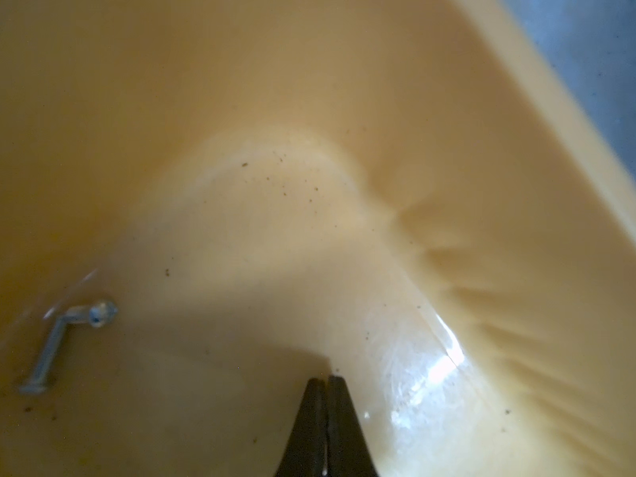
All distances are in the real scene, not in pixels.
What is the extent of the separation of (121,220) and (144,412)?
58 mm

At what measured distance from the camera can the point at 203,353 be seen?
0.09 m

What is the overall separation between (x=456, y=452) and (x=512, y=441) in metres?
0.02

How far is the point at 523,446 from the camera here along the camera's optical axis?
0.09m

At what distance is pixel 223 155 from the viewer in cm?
9.4

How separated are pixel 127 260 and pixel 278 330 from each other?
0.05m

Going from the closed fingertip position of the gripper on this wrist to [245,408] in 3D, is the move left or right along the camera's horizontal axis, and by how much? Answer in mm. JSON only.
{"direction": "left", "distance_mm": 30}

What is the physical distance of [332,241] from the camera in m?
0.10

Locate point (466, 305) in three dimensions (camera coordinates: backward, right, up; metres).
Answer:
(-0.094, 0.054, -0.023)

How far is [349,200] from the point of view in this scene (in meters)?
0.10

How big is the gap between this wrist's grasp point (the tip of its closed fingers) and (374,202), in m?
0.07

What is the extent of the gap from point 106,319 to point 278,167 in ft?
0.23

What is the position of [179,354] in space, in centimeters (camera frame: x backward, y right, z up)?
(-9.1, -4.5, -3.6)

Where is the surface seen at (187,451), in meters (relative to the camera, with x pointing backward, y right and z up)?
(-0.088, -0.041, -0.064)

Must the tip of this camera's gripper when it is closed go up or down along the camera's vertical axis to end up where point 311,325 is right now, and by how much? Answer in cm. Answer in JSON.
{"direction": "up", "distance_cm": 2.2}

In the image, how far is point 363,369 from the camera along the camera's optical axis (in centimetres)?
9.2

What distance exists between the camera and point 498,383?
94 millimetres

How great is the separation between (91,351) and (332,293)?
0.258 ft

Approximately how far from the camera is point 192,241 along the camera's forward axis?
0.09 metres

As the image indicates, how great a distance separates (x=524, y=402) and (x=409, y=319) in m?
0.05

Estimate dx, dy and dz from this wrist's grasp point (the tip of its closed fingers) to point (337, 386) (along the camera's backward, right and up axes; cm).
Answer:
(0.9, 0.0, 0.5)

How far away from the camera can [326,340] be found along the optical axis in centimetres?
9.3
